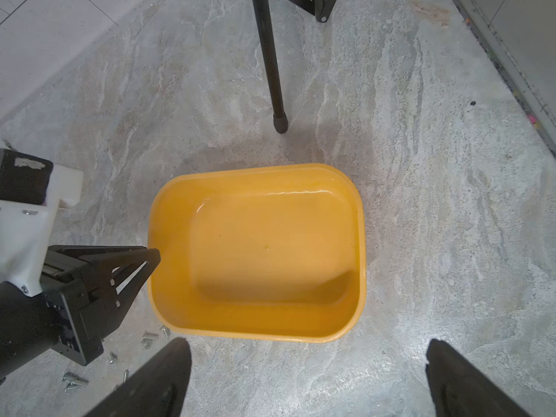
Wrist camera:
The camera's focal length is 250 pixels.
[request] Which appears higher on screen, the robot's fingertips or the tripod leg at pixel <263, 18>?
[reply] The tripod leg at pixel <263, 18>.
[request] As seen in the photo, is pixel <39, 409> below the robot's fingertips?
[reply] Yes.
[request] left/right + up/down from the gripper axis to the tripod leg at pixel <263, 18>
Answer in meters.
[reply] Left by 0.041 meters and up by 0.128 meters.
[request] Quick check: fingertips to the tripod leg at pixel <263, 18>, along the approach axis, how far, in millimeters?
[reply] ~196 millimeters.
